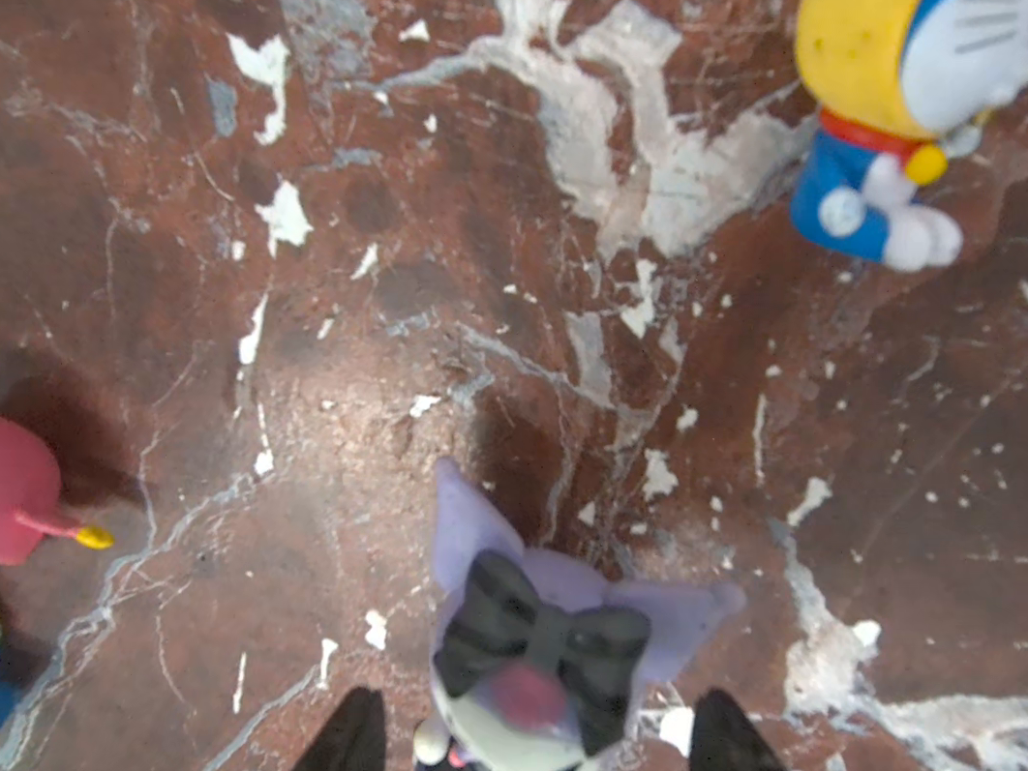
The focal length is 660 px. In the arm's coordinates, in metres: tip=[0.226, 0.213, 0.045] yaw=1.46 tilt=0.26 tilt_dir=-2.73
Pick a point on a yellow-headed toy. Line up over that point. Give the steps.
Yellow-headed toy: pixel (922, 63)
Spot straight below the gripper: (521, 719)
Offset right in the picture ≈ 0.048 m
Offset up in the picture ≈ 0.084 m
Picture right, in the arm's axes = (cos(yaw), sin(yaw)) = (cos(1.46), sin(1.46)) = (0.111, 0.994)
Picture up, in the arm's axes = (-sin(yaw), cos(yaw)) = (-0.994, 0.111)
Move = offset right · picture right + offset up · picture up = 0.048 · (0.111, 0.994) + 0.084 · (-0.994, 0.111) = (-0.078, 0.057) m
New position = tip + move = (0.226, 0.213) + (-0.078, 0.057) = (0.148, 0.270) m
Distance to move = √((-0.078)² + 0.057²) = 0.097 m
Lined up to begin with (within 0.02 m)? 0.097 ≥ 0.02, so no
